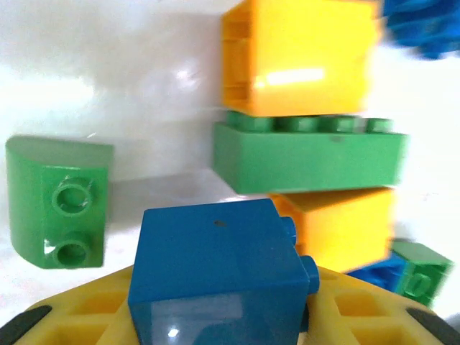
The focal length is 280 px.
A hand sweeping in sideways from the right side of the frame would come level with which one first, the yellow brick at (343,226) or the blue brick at (221,276)?
a: the yellow brick b: the blue brick
Answer: a
Looking from the bottom of the picture upward, is the green brick at (318,154) seen earlier than the blue brick at (221,276)?
a: no b: yes
Answer: a
Someone says the blue brick at (221,276) is nearer to the camera than the yellow brick at (343,226). Are they right?
a: no b: yes
Answer: b
If the rule is 'grab the yellow brick at (343,226) unless it is closer to the camera than the blue brick at (221,276)', should the yellow brick at (343,226) be grabbed?
a: no b: yes
Answer: b
Imagine wiping the image blank with a sideways stroke beginning at the right border. Does the green brick at (318,154) vanish ahead of the centre point?
a: no b: yes
Answer: b
To drag the yellow brick at (343,226) away from the blue brick at (221,276), should I pull it rightward in the picture?
a: no b: yes
Answer: b
